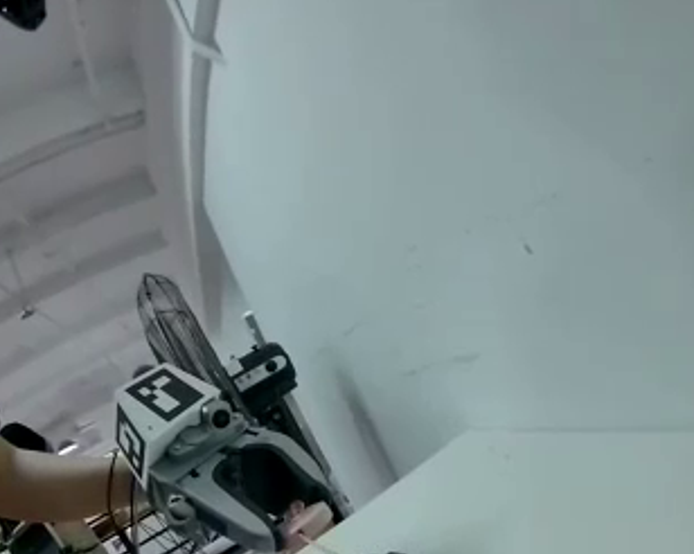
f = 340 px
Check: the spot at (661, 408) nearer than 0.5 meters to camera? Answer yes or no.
Yes.

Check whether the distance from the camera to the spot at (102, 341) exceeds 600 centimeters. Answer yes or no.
No.

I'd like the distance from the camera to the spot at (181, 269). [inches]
I'd say 156.3 inches.

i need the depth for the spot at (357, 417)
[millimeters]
Depth: 1011 millimeters.

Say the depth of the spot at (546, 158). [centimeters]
About 34.3 centimeters from the camera.

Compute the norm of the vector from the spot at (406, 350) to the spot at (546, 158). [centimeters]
Just about 44.1 centimeters.

